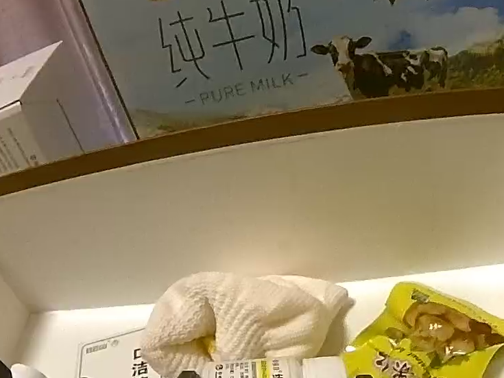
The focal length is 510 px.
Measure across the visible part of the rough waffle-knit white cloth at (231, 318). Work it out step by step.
Physical size ≈ 11.0 cm
Opposite edges: (144, 332), (347, 300)
Apparent size = √((347 - 144)² + (332 - 300)²) = 206 px
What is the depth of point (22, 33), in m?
1.19
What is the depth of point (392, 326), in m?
0.26
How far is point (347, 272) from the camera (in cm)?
29.9
